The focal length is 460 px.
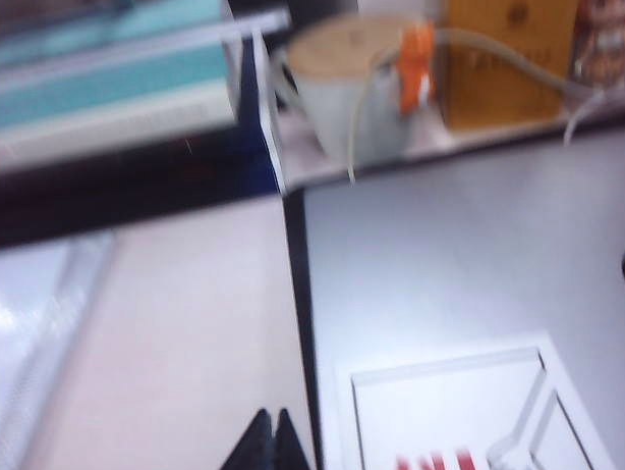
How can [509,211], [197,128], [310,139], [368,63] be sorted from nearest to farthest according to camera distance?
[509,211] → [368,63] → [197,128] → [310,139]

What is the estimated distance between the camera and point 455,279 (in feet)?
0.73

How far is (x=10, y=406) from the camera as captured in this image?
242 millimetres

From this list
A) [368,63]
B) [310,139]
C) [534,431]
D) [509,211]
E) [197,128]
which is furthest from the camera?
[310,139]

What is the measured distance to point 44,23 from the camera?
0.43m

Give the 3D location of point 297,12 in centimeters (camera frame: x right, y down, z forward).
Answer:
(-1.7, -25.3, 53.1)

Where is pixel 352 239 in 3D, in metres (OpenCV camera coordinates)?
(0.022, 0.002, 0.256)

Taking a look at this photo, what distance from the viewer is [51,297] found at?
0.987 feet

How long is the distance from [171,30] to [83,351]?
0.768ft

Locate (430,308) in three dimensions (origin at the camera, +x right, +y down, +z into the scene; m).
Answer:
(0.054, 0.034, 0.213)

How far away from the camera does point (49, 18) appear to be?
436 mm

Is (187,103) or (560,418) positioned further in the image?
(187,103)

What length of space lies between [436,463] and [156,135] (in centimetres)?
28.1

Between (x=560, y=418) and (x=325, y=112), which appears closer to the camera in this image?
(x=560, y=418)

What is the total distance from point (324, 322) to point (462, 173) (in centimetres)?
13.4

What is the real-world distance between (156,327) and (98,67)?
7.32 inches

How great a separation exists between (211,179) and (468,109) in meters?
0.20

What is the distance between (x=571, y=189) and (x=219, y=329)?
0.693 ft

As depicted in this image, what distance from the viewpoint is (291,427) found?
3.47 inches

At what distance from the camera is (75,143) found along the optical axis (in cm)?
33.9

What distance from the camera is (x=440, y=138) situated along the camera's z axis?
1.198 ft

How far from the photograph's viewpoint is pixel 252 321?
0.846 feet

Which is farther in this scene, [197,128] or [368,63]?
[197,128]
